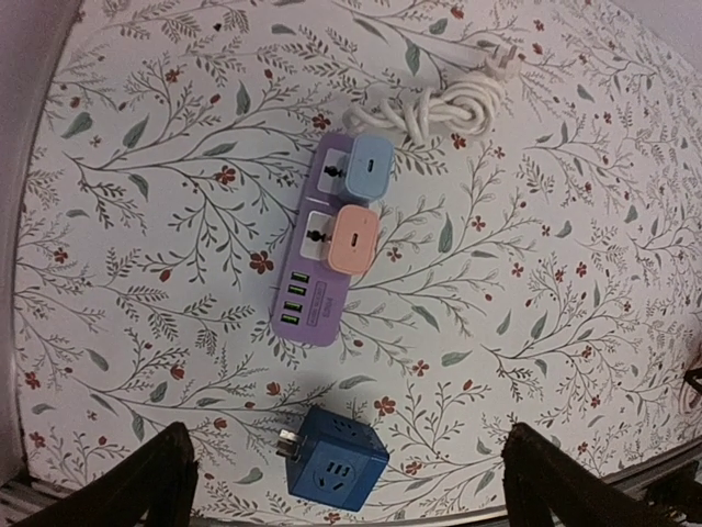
Estimate how much forward motion is left before the fingertips draw even with the blue plug @ (337, 456). (Unit: centimeters)
9.9 cm
Using the camera on the wrist, should the hand be nudged up or down to point right at the blue plug @ (337, 456)?
Down
What's the horizontal offset of the blue plug @ (337, 456) from the tool tip in this view (centimeters)?
0.8 cm to the left
